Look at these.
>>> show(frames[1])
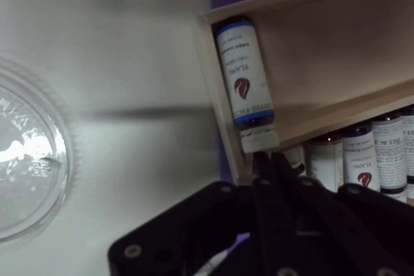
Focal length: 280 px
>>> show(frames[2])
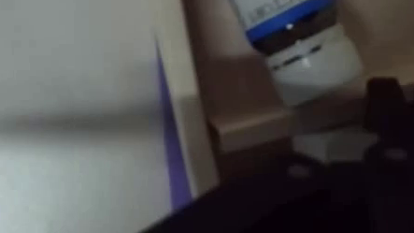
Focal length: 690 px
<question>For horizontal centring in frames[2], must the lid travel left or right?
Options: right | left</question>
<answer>left</answer>
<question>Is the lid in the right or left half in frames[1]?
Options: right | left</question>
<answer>left</answer>
